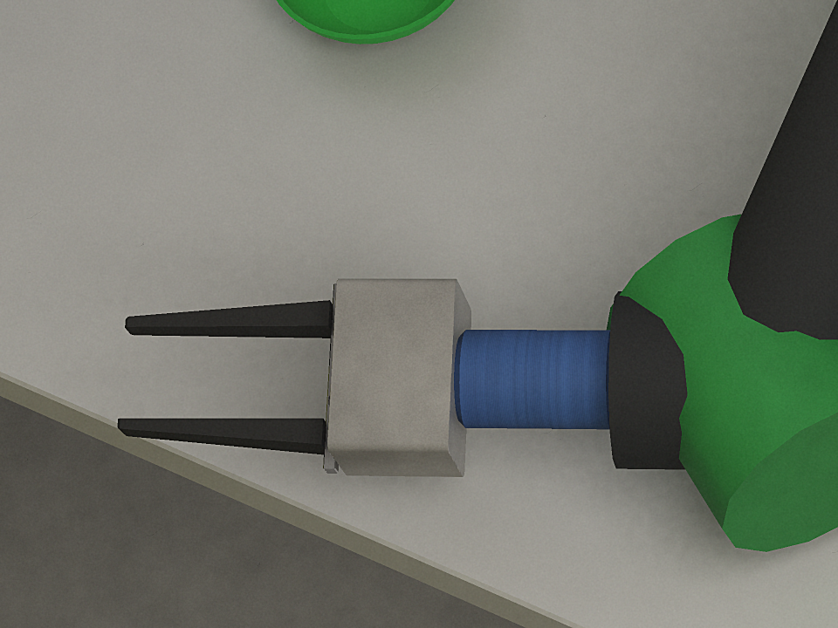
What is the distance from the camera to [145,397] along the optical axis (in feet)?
5.441

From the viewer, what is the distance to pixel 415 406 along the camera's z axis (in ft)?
4.965

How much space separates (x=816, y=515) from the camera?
1.517m

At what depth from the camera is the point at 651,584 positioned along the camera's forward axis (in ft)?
5.118

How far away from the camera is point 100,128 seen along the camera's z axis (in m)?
1.752

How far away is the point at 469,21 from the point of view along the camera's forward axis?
1.753 metres

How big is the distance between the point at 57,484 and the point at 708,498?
3.439 ft

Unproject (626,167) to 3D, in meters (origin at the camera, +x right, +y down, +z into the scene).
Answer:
(0.108, -0.077, 1.688)

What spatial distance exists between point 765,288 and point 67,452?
108.6 cm

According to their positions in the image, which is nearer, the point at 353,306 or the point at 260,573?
the point at 353,306

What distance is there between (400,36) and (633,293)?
27.2cm

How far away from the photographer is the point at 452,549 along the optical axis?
158.6cm

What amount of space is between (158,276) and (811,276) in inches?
15.41

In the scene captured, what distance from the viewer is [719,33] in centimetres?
172.4

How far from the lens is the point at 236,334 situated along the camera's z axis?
1.572 metres

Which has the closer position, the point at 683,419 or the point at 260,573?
the point at 683,419

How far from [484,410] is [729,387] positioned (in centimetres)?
12.3

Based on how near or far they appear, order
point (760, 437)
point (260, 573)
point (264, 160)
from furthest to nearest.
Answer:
point (260, 573) > point (264, 160) > point (760, 437)

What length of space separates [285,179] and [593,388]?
27.7 cm

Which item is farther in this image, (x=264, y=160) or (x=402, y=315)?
(x=264, y=160)

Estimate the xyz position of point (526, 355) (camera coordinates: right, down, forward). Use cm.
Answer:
(5.1, 1.9, 151.8)

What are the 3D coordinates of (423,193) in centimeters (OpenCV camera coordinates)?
(0.3, -6.4, 169.9)

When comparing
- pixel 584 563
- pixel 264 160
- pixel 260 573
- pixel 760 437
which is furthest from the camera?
pixel 260 573
